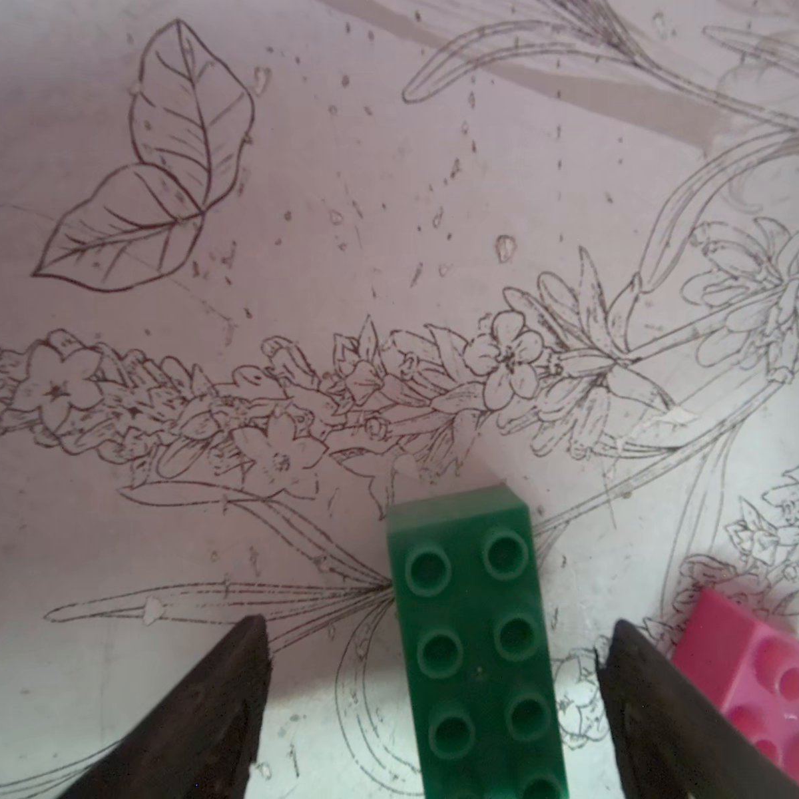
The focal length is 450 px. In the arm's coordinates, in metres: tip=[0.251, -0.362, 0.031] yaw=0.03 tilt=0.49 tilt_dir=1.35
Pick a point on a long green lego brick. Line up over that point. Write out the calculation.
Long green lego brick: pixel (475, 644)
Where the gripper would land: (440, 645)
Gap right in the picture ≈ 0.008 m
Gap up in the picture ≈ 0.000 m
Picture right, in the arm's axes = (cos(yaw), sin(yaw)) = (cos(0.03), sin(0.03)) = (1.000, 0.030)
Picture up, in the arm's axes = (-sin(yaw), cos(yaw)) = (-0.030, 1.000)
Move = gap right × picture right + gap up × picture up = 0.008 × (1.000, 0.030) + 0.000 × (-0.030, 1.000) = (0.008, 0.000) m
New position = tip + move = (0.251, -0.362) + (0.008, 0.000) = (0.259, -0.362) m
Length of the move = √(0.008² + 0.000²) = 0.008 m
Lined up to begin with (within 0.02 m)? 0.008 < 0.02, so yes
